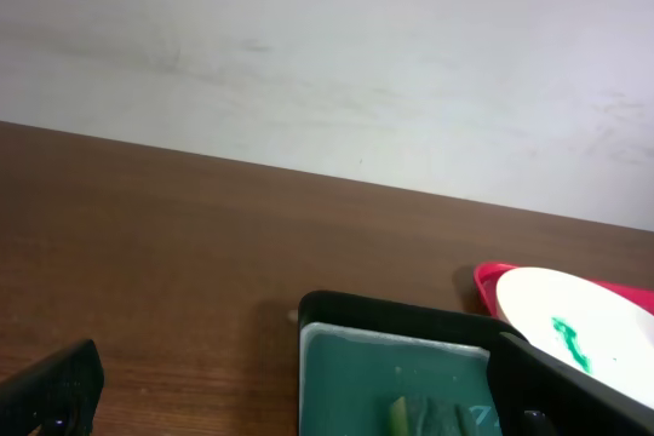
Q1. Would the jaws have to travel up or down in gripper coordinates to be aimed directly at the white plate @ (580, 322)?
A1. In the gripper frame, the vertical direction toward the white plate @ (580, 322) is down.

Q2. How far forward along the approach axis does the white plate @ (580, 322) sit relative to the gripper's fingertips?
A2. Only counting the approach direction, the white plate @ (580, 322) is forward of the fingertip plane by 25.3 centimetres.

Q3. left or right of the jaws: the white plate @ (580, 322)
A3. Aligning the TCP with the white plate @ (580, 322) requires a shift to the right.

